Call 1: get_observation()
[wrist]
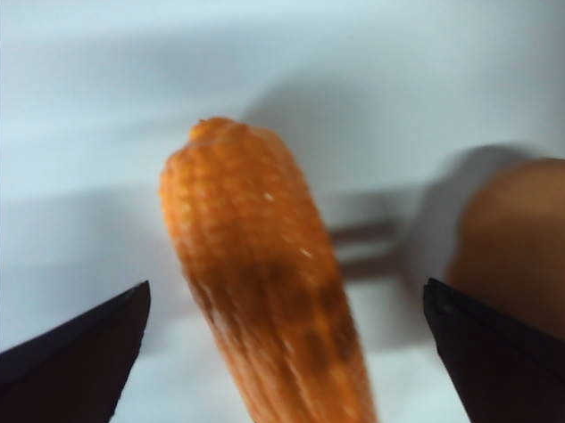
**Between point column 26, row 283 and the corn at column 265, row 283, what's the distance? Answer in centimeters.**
approximately 11.3 cm

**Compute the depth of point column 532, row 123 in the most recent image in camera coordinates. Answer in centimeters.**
approximately 17.6 cm

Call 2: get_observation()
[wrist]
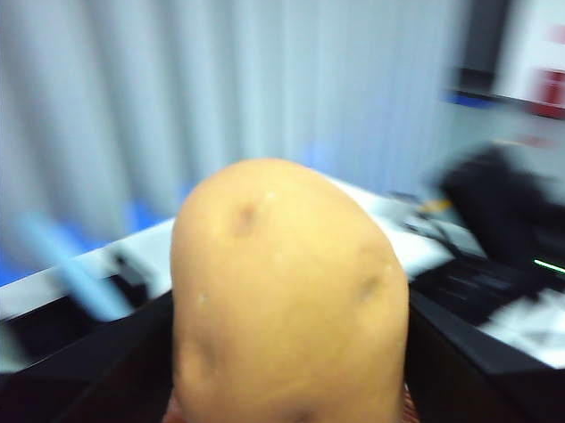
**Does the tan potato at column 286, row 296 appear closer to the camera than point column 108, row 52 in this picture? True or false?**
true

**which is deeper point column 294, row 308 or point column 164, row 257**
point column 164, row 257

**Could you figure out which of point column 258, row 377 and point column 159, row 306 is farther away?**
point column 159, row 306

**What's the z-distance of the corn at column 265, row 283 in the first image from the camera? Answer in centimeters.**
approximately 11.0 cm

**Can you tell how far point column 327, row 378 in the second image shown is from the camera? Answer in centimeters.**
approximately 8.3 cm

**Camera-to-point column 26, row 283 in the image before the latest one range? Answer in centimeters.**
approximately 16.5 cm

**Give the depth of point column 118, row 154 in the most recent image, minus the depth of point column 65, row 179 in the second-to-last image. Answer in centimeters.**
63.2 cm

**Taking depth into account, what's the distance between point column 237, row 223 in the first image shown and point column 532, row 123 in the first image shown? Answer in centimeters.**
approximately 14.3 cm

